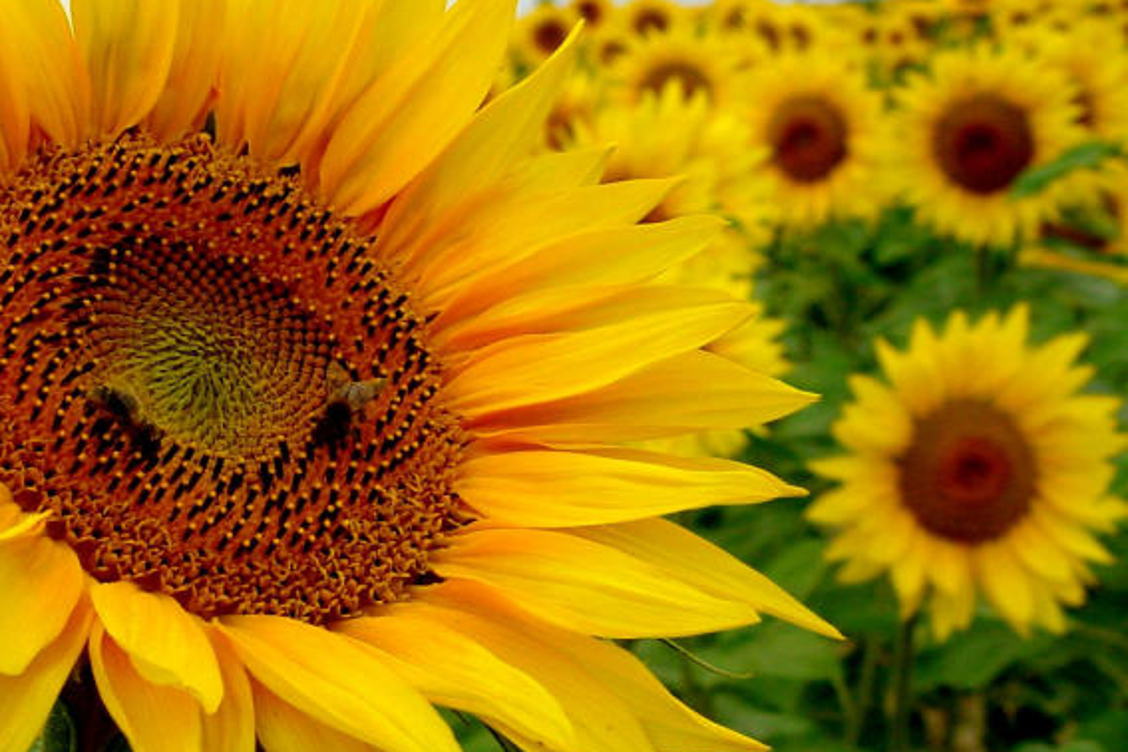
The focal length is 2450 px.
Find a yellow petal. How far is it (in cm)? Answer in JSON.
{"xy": [603, 486], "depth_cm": 65.3}
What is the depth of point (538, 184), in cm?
70.0
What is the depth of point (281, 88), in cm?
70.5
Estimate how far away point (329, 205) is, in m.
0.736
